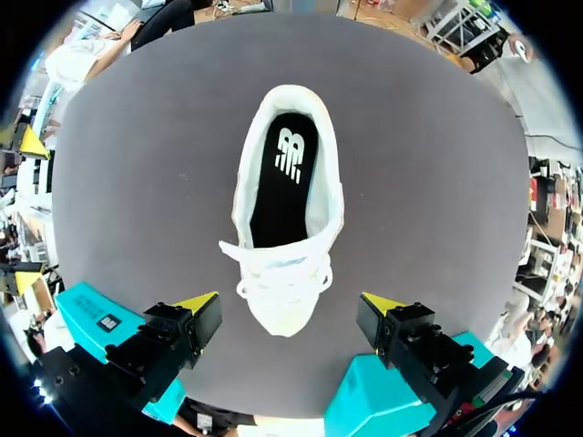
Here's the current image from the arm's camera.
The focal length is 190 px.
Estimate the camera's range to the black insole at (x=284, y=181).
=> 21 cm.
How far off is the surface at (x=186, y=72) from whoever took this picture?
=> 22 cm.
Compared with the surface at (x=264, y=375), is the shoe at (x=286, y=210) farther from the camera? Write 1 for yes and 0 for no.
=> 0
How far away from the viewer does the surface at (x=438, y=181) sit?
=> 24 cm.
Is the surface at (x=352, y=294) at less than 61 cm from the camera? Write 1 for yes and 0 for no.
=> 1
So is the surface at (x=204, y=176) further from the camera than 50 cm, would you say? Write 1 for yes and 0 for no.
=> 0
